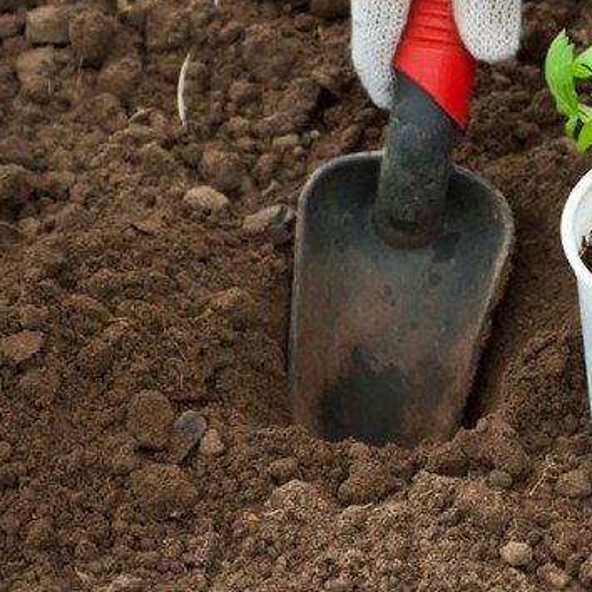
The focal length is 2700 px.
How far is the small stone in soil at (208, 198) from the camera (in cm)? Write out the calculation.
Edge pixels: (183, 193), (230, 203)
Physical span ≈ 1.9 cm
Span in the image = √((230 - 183)² + (203 - 193)²) = 48 px
Distance from the camera = focal length · physical span / span in the image = 2700 · 1.9 / 48 = 106.9 cm
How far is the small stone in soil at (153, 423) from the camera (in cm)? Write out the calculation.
Edge pixels: (151, 390), (151, 450)
Physical span ≈ 2.3 cm
Span in the image = 450 - 390 = 60 px
Distance from the camera = focal length · physical span / span in the image = 2700 · 2.3 / 60 = 103.5 cm
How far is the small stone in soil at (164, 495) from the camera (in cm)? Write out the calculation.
Edge pixels: (130, 491), (199, 491)
Physical span ≈ 2.5 cm
Span in the image = 199 - 130 = 69 px
Distance from the camera = focal length · physical span / span in the image = 2700 · 2.5 / 69 = 97.8 cm
